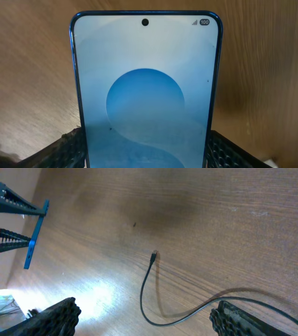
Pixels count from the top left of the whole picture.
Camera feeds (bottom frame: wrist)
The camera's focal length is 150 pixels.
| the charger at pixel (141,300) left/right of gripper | Left. |
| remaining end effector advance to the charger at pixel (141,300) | 19 cm. |
